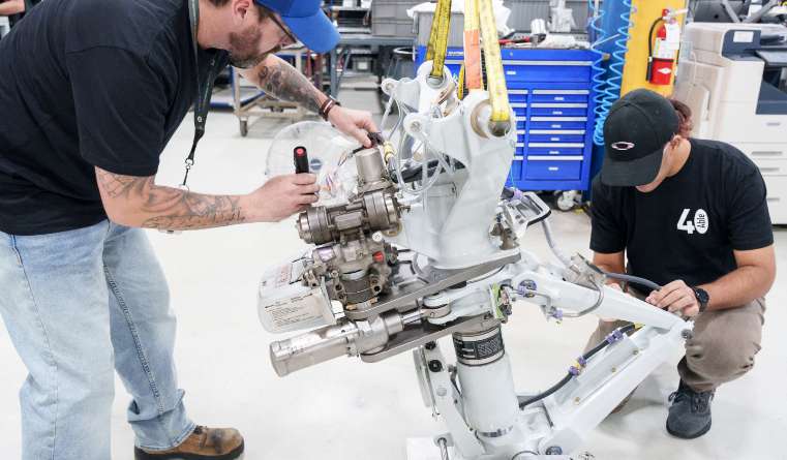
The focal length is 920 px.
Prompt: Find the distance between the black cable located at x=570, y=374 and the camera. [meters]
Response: 2.40 metres

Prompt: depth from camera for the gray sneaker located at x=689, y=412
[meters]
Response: 2.66 metres

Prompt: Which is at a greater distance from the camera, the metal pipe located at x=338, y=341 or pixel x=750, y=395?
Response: Pixel x=750, y=395

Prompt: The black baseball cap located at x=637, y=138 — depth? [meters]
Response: 2.32 metres

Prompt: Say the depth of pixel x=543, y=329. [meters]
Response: 3.27 metres

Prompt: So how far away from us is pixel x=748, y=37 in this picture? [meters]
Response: 3.95 metres

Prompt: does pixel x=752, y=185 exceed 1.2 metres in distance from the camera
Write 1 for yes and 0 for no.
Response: 1

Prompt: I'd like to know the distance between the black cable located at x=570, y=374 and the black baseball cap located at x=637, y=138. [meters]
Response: 0.64 metres

